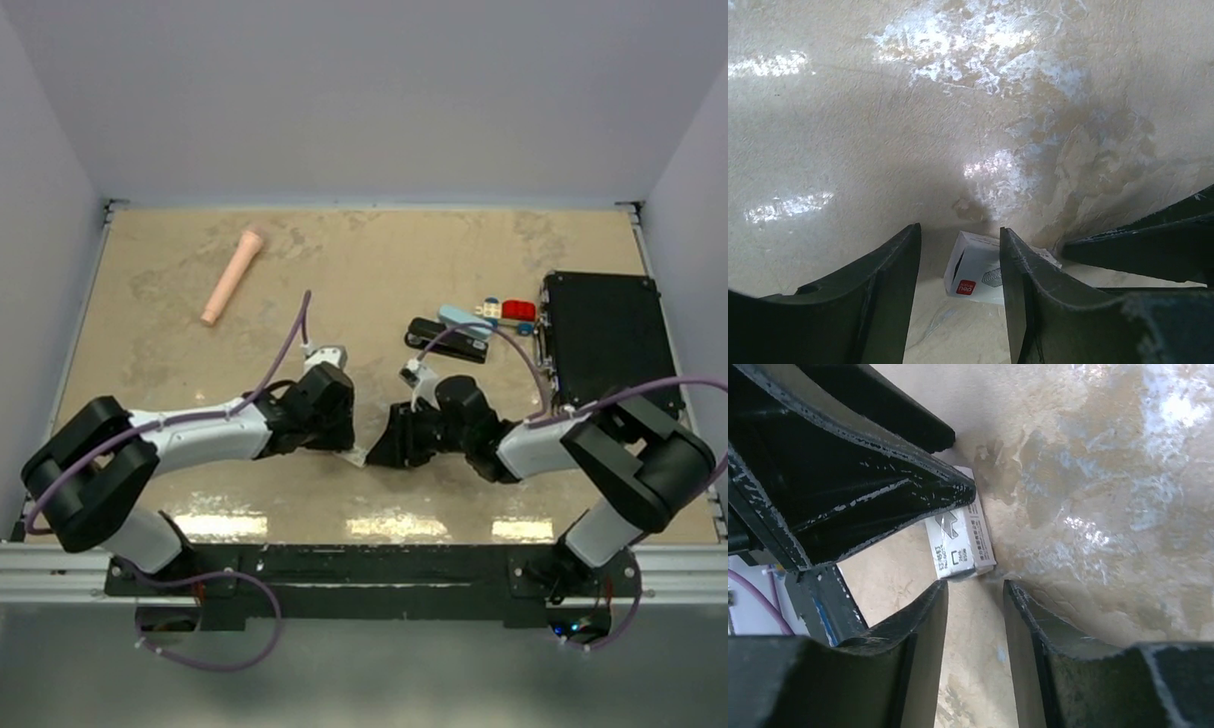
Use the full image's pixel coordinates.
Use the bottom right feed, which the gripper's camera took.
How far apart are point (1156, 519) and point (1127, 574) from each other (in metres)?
0.023

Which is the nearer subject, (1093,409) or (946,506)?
(1093,409)

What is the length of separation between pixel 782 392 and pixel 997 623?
13.1cm

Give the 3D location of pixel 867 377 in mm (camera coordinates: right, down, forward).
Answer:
(-48, -76, 130)

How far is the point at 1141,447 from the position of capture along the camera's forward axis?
10.7 centimetres

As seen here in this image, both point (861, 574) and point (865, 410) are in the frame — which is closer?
point (865, 410)

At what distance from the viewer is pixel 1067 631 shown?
0.083 metres

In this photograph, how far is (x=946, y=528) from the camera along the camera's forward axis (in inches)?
6.20

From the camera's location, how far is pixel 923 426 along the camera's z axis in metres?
0.155

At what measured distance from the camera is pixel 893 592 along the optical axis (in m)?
0.231

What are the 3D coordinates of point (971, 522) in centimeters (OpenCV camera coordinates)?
(-0.3, -1.5, 15.3)

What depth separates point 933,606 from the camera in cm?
10.6

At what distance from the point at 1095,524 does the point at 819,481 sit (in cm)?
10.7

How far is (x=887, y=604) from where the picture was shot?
23.8cm

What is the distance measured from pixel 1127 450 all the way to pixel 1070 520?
1.35 inches

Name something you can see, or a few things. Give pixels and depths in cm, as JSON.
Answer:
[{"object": "box", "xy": [959, 546], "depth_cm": 15.1}]

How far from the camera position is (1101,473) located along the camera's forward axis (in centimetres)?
11.8

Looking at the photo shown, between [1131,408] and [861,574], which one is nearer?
[1131,408]
